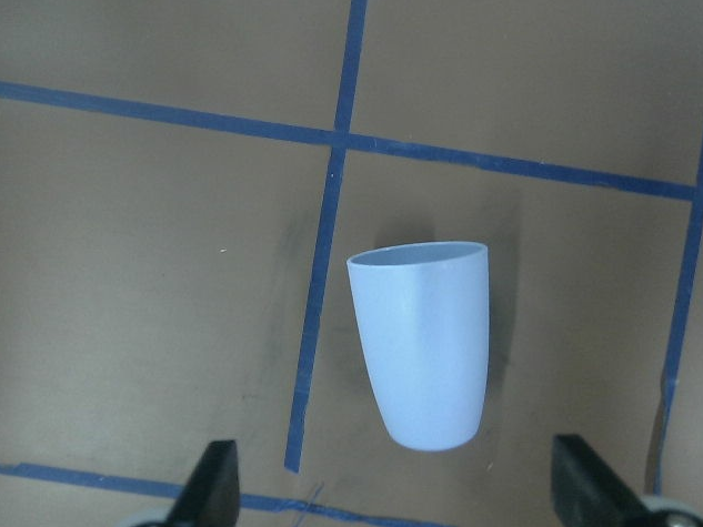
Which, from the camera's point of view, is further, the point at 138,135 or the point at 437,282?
the point at 138,135

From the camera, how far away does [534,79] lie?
1.067 feet

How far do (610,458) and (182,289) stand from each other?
11.98 inches

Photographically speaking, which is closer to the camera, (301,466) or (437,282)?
(437,282)

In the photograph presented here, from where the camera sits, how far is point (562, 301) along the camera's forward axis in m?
0.334

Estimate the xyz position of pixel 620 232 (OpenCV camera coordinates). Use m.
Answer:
(0.175, -0.020, 0.332)

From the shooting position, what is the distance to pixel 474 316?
0.269 m

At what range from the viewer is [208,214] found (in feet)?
1.077

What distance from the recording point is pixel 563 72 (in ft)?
1.066

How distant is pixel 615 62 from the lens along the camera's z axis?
0.325m

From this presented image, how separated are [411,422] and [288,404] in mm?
95

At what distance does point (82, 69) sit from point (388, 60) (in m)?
0.192

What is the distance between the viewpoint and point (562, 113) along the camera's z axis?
32.7 centimetres

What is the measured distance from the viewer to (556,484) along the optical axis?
14.3 centimetres

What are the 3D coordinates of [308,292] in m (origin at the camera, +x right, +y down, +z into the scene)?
(-0.028, 0.019, 0.332)

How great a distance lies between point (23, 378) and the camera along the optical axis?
1.092 ft

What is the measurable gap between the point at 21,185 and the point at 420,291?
0.853ft

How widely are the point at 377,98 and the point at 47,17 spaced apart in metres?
0.212

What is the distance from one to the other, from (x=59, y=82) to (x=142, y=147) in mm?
65

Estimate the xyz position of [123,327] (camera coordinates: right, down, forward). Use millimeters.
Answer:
(-146, 41, 332)

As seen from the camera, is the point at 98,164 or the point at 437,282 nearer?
the point at 437,282
